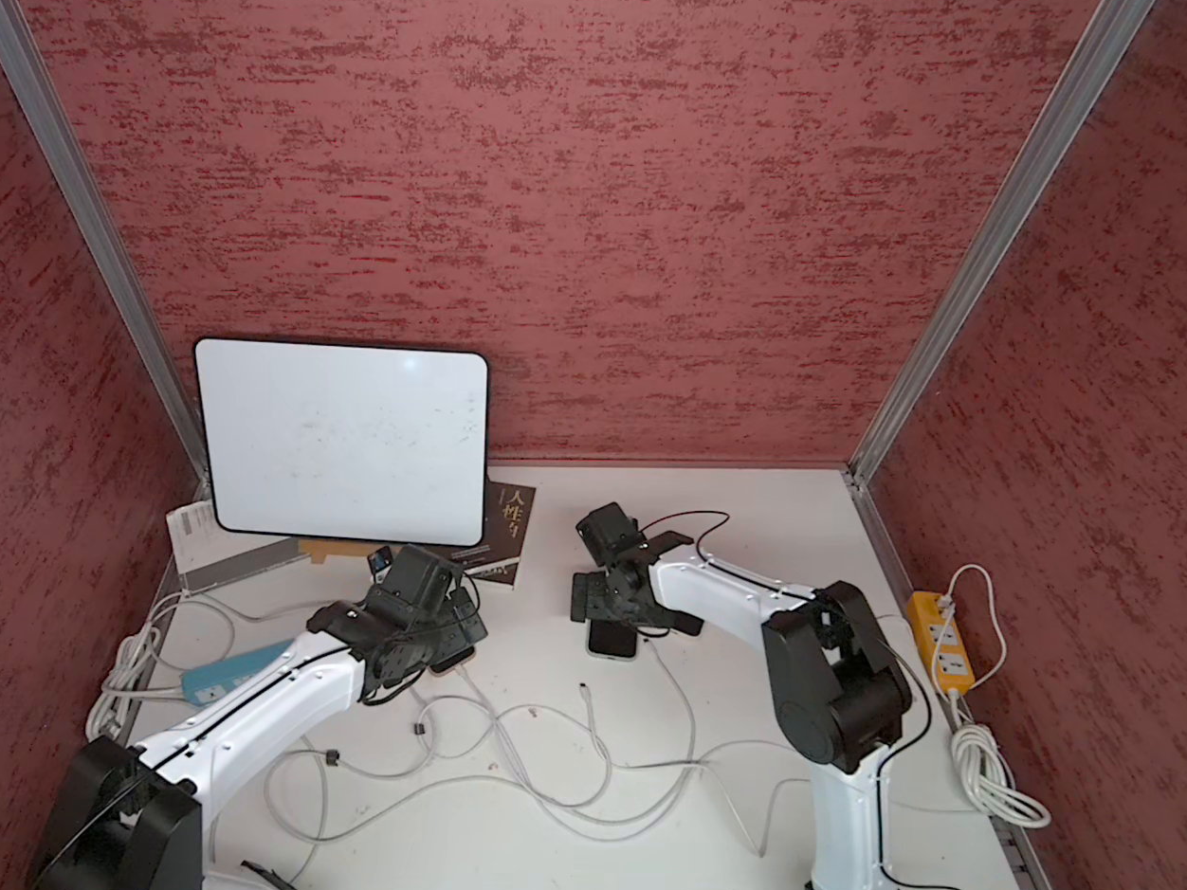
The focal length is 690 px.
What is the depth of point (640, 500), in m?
1.21
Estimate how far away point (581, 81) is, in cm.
79.3
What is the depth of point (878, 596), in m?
1.08
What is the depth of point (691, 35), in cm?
75.9
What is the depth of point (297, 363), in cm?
102.0
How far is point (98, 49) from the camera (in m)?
0.78
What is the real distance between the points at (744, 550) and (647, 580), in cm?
46.3
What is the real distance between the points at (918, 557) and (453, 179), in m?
0.93
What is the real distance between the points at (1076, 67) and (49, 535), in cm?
132.6
